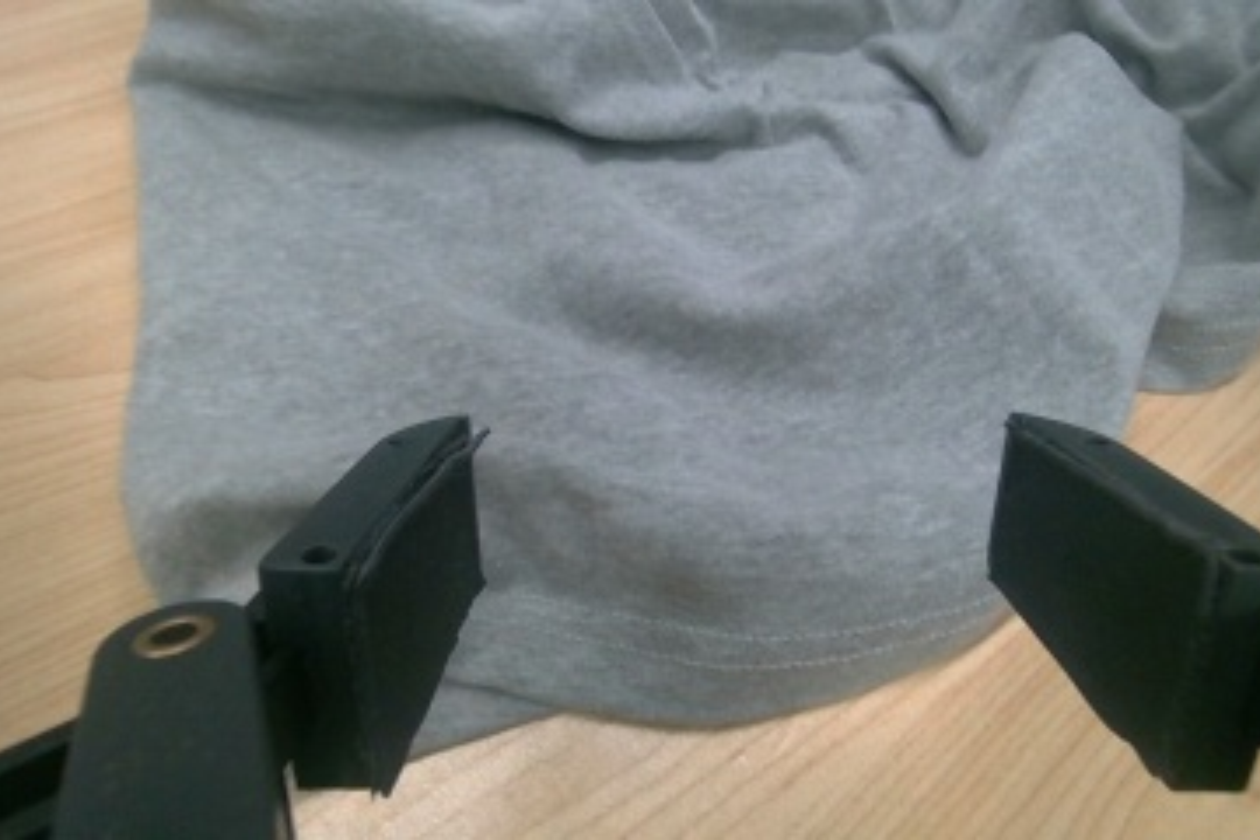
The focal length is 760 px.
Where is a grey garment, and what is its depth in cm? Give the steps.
Position in the image: (733, 239)
Endpoints: (138, 374), (1233, 374)
Apparent span = 1233 - 138 = 1095 px
True span ≈ 28.6 cm
Distance = focal length · true span / apparent span = 760 · 28.6 / 1095 = 19.9 cm
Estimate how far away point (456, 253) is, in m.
0.204
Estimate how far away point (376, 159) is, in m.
0.223
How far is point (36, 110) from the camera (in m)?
0.242
